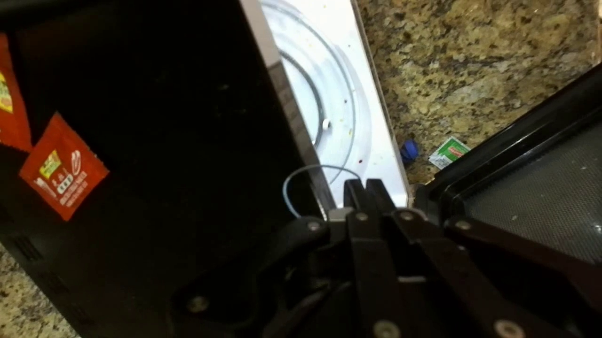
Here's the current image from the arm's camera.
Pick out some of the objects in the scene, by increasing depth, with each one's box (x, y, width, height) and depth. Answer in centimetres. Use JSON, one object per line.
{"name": "red condiment packet", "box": [19, 113, 90, 108], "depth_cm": 22.5}
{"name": "red condiment packet", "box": [0, 33, 32, 119], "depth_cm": 22.5}
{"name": "glass turntable plate", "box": [262, 0, 96, 167], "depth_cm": 38.5}
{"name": "green packet", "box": [429, 137, 41, 32], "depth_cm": 43.4}
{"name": "blue plastic cap", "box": [400, 139, 19, 25], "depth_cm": 43.4}

